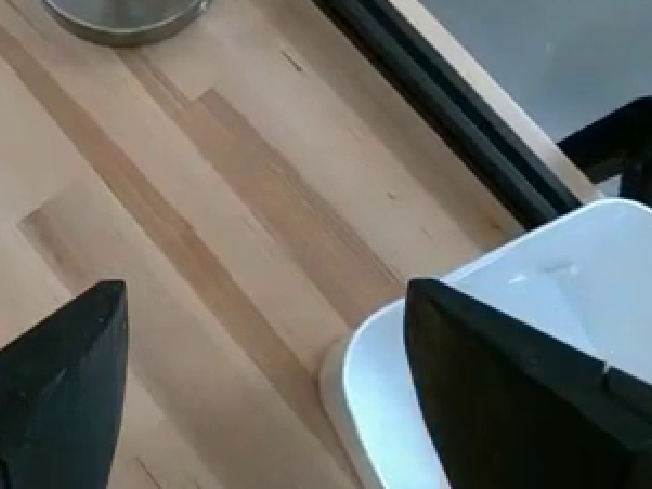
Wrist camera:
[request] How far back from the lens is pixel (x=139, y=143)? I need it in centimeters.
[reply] Along the camera's viewing axis, pixel (x=139, y=143) is 32.2 centimeters out.
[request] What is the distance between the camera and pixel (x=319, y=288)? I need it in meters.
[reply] Pixel (x=319, y=288) lies at roughly 0.330 meters from the camera.
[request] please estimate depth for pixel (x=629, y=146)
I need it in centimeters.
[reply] The camera sees pixel (x=629, y=146) at a depth of 35.5 centimeters.
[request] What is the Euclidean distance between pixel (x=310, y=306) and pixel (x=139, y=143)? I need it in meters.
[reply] The Euclidean distance from pixel (x=310, y=306) to pixel (x=139, y=143) measures 0.110 meters.
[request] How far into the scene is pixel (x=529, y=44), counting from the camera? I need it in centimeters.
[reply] Looking through the camera, pixel (x=529, y=44) is about 138.3 centimeters away.
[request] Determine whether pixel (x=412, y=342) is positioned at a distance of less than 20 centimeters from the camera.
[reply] Yes.
